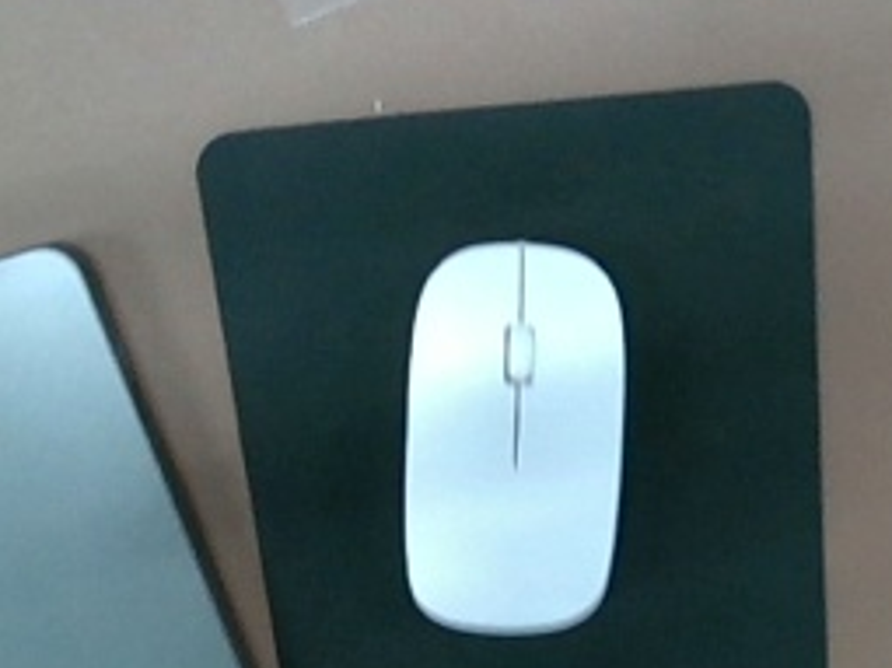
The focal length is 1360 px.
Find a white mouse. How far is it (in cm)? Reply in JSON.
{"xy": [519, 323], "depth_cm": 36.4}
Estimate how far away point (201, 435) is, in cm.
37.8
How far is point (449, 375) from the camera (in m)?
0.366
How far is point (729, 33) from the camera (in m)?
0.356
